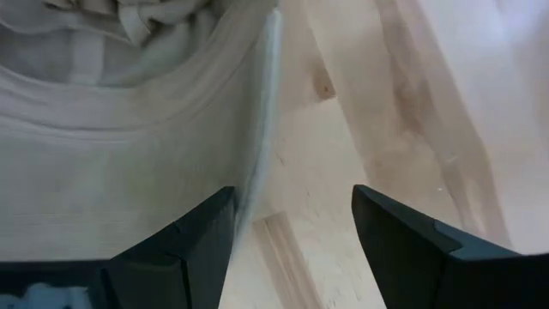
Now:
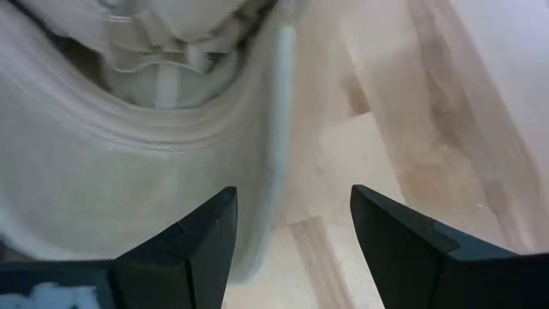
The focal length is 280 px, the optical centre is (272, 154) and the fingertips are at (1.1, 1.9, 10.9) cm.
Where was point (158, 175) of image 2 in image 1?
[75, 170]
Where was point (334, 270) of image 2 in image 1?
[300, 268]
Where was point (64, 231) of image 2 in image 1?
out of view
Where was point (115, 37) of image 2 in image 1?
out of view
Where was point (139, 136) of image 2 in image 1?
[45, 119]
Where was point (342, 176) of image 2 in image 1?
[308, 166]
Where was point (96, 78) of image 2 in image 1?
out of view
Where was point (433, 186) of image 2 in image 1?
[399, 172]
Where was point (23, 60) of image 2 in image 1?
out of view
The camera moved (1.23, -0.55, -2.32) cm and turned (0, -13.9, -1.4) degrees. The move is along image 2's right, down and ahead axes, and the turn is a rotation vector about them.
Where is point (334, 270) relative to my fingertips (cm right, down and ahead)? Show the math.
Match in image 1: (300, 268)
Lens distortion: small
With the camera's turn undone = (300, 268) rotated by (0, 13.9, 1.4) degrees = (369, 276)
Disparity in x = 369 - 334 = 35 px
Pixels from centre = 369 - 272 = 97 px
Depth = (focal length * move right - pixels from centre * move ahead) / disparity = (280 * 1.23 - 97 * (-2.32)) / 35 = (344.4 - (-225.04)) / 35 = 569.44 / 35 = 16.3 cm
Right of the camera = (x - centre x) * depth / focal length = (334 - 272) * 16.3 / 280 = 3.6 cm
Down from the camera = (y - centre y) * depth / focal length = (270 - 154) * 16.3 / 280 = 6.8 cm
From the fingertips = (right, down, depth) - fingertips = (3.6, 6.8, 16.3) - (1.1, 1.9, 10.9) = (2.5, 4.9, 5.4) cm
Between the fingers? no
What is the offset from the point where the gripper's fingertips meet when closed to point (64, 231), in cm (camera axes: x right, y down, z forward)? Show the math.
Match in image 1: out of view, so can't triangulate
Depth ~ 15.5 cm
Right of the camera ~ -11.7 cm
Down from the camera ~ 4.3 cm
From the fingertips = (right, down, depth) - fingertips = (-11.7, 4.3, 15.5) - (1.1, 1.9, 10.9) = (-12.8, 2.4, 4.6) cm
Between the fingers? no
